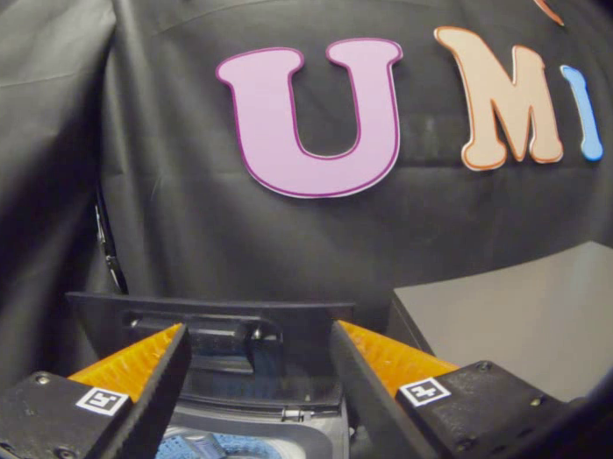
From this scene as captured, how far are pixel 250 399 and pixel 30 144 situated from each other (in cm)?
54.3

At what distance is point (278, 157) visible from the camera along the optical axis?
455 millimetres

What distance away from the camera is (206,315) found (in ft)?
0.911

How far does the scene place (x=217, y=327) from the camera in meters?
0.277

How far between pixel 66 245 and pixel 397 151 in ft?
1.895

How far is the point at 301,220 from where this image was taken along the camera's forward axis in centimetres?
48.9

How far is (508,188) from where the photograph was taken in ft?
1.436

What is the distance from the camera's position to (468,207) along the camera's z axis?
17.93 inches

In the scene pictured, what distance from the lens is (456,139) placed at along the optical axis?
0.413m

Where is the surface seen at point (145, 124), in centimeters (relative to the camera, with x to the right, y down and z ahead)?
(-28.0, -21.2, 41.7)

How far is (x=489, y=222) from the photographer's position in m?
0.462

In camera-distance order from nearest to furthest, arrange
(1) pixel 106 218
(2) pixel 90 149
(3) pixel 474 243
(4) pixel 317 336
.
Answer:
(4) pixel 317 336 → (2) pixel 90 149 → (1) pixel 106 218 → (3) pixel 474 243

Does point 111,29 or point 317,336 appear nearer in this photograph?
point 317,336

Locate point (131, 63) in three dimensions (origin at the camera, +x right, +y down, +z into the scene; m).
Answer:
(-0.310, -0.353, 0.370)

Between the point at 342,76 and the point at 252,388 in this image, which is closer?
the point at 252,388

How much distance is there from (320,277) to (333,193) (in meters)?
0.175

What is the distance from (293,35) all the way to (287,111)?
0.528 ft

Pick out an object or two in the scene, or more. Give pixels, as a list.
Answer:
- small top-loading washing machine (321, 444)
- thin dark cable (106, 239)
- pale grey tabletop (536, 314)
